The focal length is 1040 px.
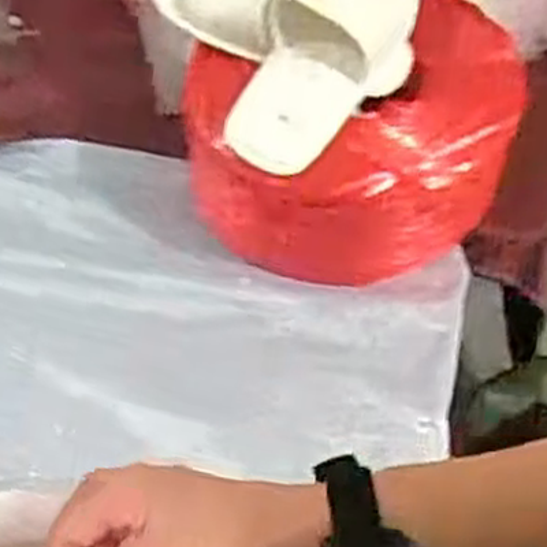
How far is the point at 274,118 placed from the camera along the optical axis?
898mm

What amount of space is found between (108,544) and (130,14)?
80.2 centimetres

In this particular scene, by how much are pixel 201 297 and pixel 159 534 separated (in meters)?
0.515

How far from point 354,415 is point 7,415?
0.303 m

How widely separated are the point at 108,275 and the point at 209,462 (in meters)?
0.214

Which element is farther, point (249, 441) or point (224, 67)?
point (224, 67)

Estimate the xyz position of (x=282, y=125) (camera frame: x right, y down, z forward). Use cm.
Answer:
(0.6, -12.2, 89.9)

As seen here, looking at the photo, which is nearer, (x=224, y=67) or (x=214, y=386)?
(x=214, y=386)

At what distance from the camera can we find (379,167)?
90.0 centimetres

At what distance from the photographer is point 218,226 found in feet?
3.208

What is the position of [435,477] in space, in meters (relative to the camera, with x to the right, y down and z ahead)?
(0.070, 0.089, 0.455)

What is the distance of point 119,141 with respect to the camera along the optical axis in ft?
3.752

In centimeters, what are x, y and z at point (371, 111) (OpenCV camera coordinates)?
(8.3, -13.8, 94.2)

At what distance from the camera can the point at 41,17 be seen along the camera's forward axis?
3.822ft

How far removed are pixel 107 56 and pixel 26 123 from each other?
0.113 metres

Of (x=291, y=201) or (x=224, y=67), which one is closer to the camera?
(x=291, y=201)

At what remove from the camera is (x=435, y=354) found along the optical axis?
932 millimetres

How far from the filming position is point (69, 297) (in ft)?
3.096

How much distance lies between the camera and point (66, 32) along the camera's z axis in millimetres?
1156

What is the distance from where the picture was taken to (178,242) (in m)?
0.998

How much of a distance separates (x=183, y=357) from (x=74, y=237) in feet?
0.562
